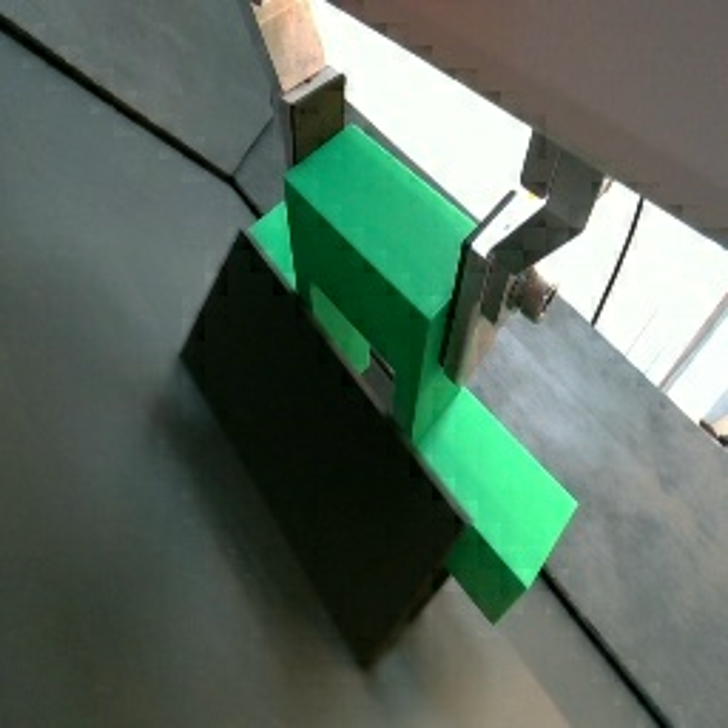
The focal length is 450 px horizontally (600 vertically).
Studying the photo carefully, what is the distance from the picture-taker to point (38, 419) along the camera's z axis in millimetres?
116

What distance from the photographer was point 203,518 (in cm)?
13.4

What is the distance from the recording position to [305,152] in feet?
0.47

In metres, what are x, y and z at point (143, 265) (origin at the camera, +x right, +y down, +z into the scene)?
(-0.105, -0.038, 0.220)

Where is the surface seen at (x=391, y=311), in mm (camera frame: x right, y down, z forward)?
(10, -12, 126)

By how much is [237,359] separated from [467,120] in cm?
51.7

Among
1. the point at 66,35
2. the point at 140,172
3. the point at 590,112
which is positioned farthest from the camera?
the point at 66,35

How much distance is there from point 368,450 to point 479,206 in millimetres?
480

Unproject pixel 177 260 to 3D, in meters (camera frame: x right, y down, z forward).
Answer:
(-0.102, -0.046, 0.255)

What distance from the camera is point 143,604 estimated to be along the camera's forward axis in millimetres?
102

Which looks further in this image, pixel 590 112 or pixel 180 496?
pixel 180 496

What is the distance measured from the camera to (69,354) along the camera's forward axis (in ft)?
0.46

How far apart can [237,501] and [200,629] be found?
0.04 meters

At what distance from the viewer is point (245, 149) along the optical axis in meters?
0.52

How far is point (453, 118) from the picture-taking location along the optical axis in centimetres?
59.6

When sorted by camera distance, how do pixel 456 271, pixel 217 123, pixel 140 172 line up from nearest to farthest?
pixel 456 271 → pixel 140 172 → pixel 217 123

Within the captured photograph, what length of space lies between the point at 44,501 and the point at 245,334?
0.08 metres

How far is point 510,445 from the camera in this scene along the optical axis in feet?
0.53

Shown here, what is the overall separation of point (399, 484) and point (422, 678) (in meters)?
0.06

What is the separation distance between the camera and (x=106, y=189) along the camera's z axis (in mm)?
252

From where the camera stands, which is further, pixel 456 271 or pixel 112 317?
pixel 112 317

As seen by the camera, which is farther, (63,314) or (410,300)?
(63,314)

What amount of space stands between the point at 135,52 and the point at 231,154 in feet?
0.41
